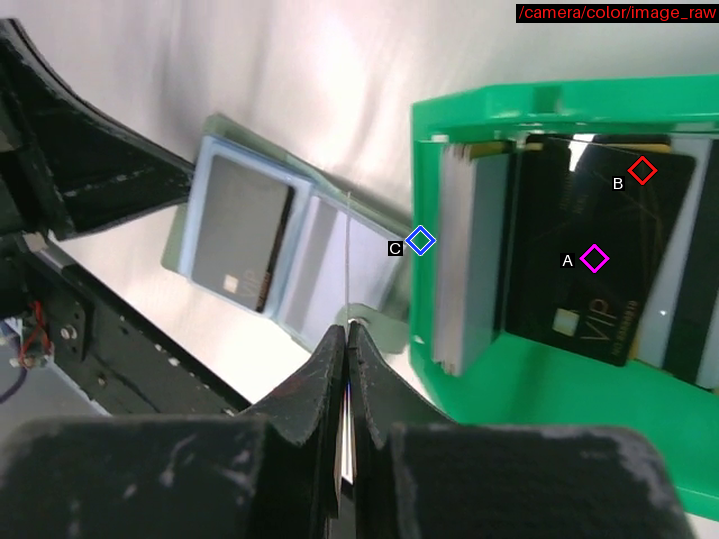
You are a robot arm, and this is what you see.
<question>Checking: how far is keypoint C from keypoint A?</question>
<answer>7 centimetres</answer>
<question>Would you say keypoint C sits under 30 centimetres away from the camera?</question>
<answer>yep</answer>
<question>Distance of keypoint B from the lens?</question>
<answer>16 centimetres</answer>
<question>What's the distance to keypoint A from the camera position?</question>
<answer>17 centimetres</answer>
